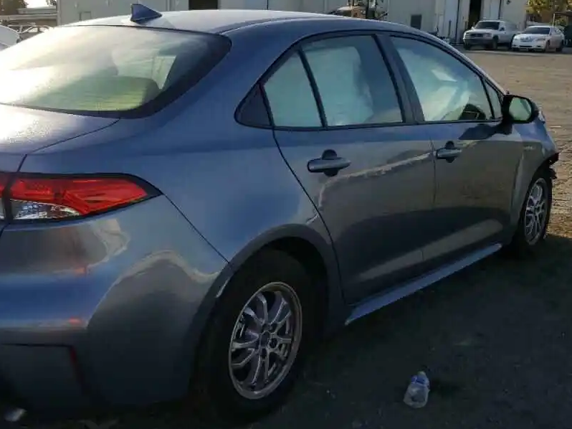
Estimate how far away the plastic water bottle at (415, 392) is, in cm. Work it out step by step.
Edge pixels: (424, 371), (412, 408)
Real size ≈ 16.9 cm
Size in the image = √((424 - 412)² + (408 - 371)²) = 39 px
Focal length ≈ 760 px
Distance from the camera = focal length · real size / size in the image = 760 · 16.9 / 39 = 329.3 cm
